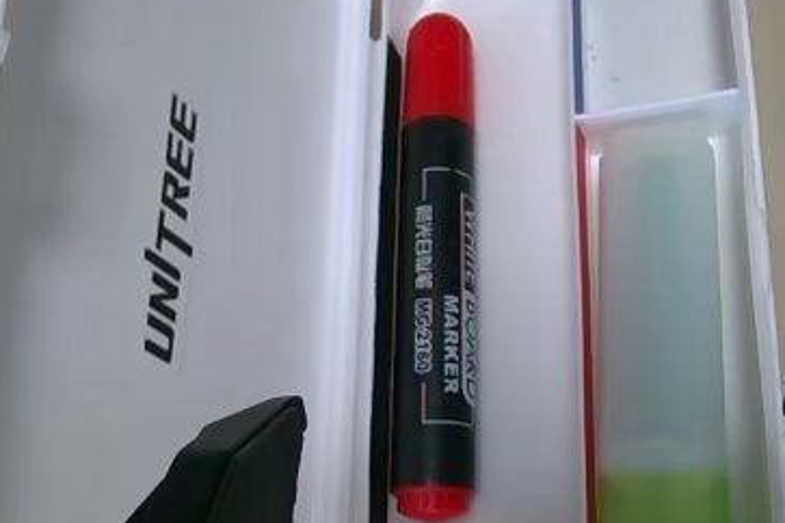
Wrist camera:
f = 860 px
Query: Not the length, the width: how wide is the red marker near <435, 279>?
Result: 18 mm
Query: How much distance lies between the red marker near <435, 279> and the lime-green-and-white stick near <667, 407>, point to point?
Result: 58 mm
